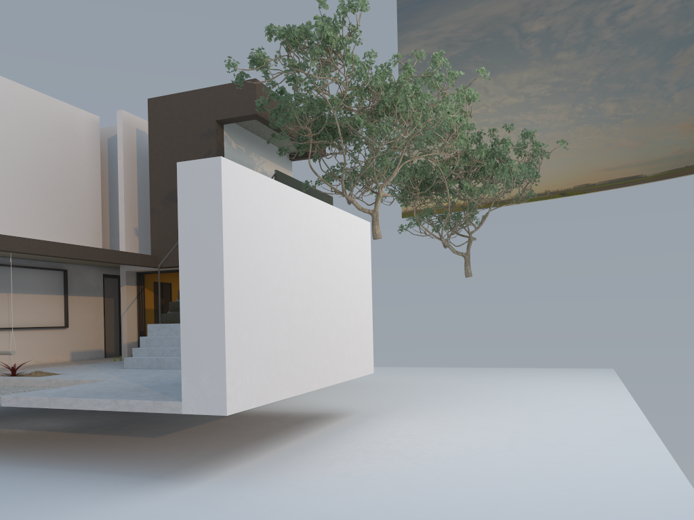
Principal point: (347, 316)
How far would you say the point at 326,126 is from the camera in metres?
11.7

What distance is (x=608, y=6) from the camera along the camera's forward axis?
761 inches

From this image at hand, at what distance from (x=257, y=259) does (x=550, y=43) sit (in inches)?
744

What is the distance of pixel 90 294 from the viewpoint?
1396cm

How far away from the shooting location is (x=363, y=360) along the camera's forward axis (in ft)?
29.3

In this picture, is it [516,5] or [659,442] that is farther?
[516,5]

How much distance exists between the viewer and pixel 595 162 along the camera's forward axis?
19699mm

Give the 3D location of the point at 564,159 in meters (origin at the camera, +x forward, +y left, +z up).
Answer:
(20.40, -7.43, 5.36)

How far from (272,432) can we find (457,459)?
2.75 metres

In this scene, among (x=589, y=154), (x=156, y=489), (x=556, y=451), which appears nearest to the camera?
(x=156, y=489)

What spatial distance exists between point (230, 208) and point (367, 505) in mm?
2918

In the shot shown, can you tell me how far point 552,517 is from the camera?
439cm

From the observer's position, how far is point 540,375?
48.3 ft

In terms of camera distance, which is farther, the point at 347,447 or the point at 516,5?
the point at 516,5

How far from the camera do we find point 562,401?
10272 millimetres

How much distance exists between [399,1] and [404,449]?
22323 mm

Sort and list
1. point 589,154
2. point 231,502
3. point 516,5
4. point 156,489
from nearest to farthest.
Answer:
point 231,502, point 156,489, point 589,154, point 516,5

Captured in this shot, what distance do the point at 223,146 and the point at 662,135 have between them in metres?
13.4

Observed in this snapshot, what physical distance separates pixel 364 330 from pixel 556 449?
338 cm

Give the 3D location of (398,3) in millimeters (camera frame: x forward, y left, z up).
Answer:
(23996, -2052, 12583)

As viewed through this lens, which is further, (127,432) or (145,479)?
(127,432)

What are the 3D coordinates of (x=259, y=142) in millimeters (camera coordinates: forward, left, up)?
(14396, 2112, 4190)

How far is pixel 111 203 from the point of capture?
49.5ft
